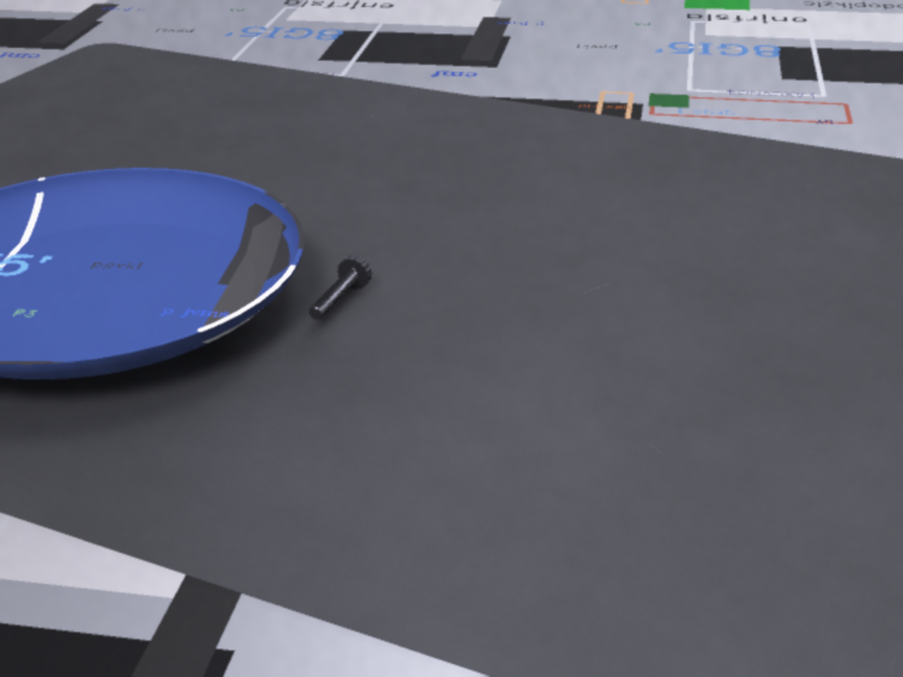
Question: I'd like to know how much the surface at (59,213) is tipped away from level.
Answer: 34 deg

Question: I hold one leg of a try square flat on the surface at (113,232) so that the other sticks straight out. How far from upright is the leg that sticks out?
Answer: 0 deg

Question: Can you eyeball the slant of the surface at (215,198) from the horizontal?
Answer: 45 deg

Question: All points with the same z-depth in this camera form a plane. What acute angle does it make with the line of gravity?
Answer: 31 deg

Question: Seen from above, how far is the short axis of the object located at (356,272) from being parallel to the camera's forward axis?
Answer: 69 deg

